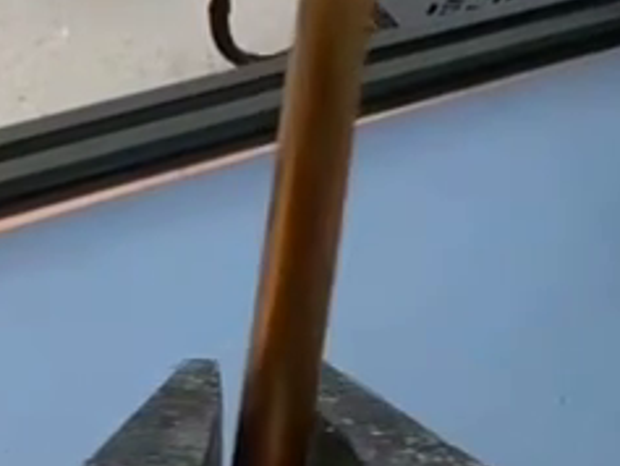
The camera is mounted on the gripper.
Out of the thin copper-coloured stick at (294,176) and the spot at pixel (553,236), which one is the farther away?
A: the thin copper-coloured stick at (294,176)
B: the spot at pixel (553,236)
Answer: B
Depth reading at the spot at pixel (74,19)?
A: 229.5cm
B: 142.4cm
Answer: B
Check if the spot at pixel (613,215) is closer to camera than the spot at pixel (108,119).
A: No
B: Yes
Answer: A
I want to know how far the spot at pixel (438,270) is from the camera.
A: 27.4cm
B: 16.0cm
Answer: A
the depth at the spot at pixel (451,121)?
A: 30.9cm
B: 58.4cm
C: 16.3cm
Answer: A
